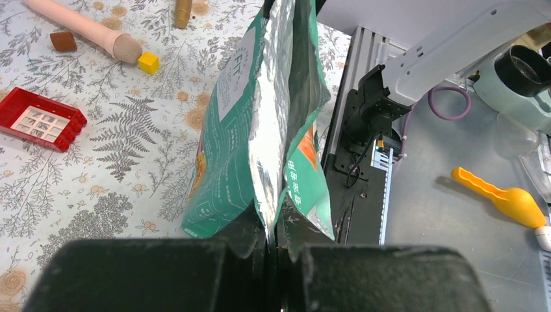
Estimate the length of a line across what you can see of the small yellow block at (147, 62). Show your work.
True span ≈ 3.6 cm
Edges: (139, 58), (158, 67)
Apparent span = √((158 - 139)² + (67 - 58)²) = 21 px
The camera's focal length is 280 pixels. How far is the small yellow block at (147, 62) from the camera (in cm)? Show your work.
Depth = focal length · true span / apparent span = 280 · 3.6 / 21 = 48.0 cm
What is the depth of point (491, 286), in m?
0.499
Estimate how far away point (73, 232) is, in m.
0.386
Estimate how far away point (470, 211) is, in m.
0.554
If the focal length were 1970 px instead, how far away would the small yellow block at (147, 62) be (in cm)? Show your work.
Depth = focal length · true span / apparent span = 1970 · 3.6 / 21 = 337.7 cm
